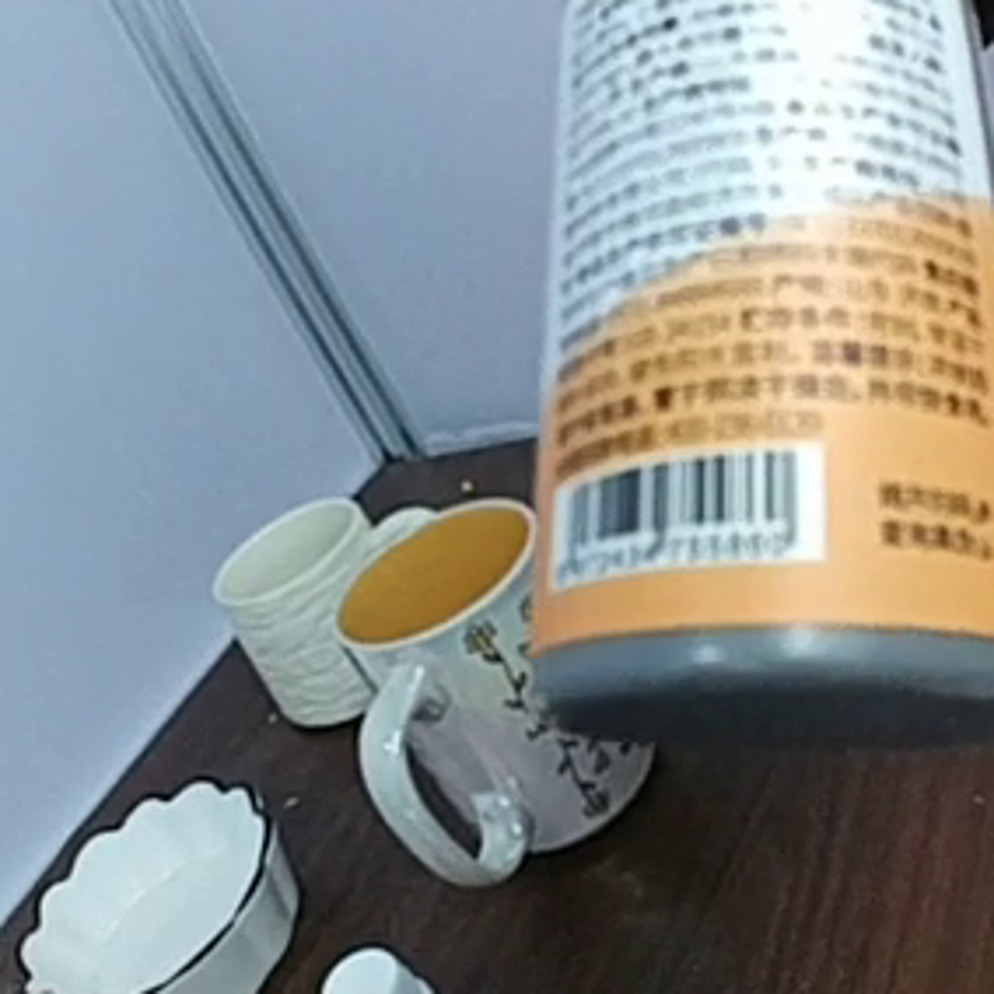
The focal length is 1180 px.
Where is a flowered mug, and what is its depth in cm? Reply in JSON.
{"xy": [491, 757], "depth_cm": 42.2}
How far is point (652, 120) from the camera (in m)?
0.11
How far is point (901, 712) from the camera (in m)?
0.10
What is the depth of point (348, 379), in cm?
90.8
